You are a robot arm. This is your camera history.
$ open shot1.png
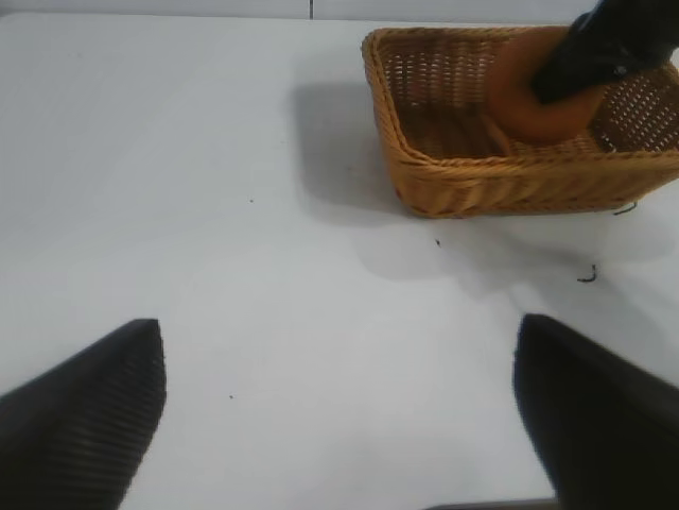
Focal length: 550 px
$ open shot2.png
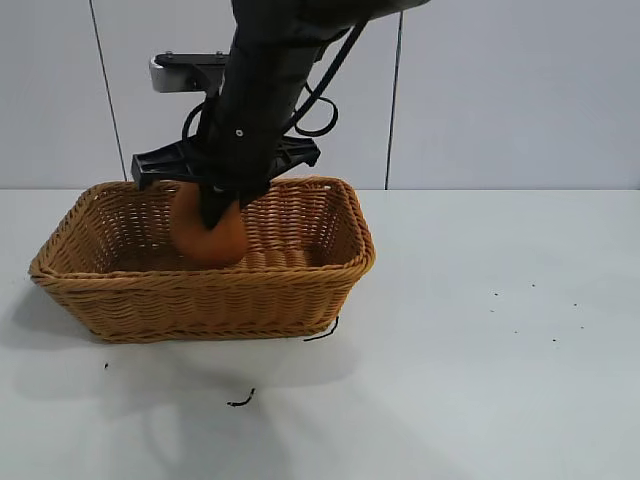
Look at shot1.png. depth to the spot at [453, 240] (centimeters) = 46.0
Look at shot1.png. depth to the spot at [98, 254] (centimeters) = 42.4
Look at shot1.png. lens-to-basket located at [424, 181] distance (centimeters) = 40.6
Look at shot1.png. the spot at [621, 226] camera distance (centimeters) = 48.8
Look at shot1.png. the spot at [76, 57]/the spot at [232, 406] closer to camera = spot at [232, 406]
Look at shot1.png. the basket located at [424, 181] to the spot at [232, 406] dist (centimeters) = 20.7
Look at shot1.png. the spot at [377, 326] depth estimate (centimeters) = 40.4
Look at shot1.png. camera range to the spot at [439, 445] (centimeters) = 35.5
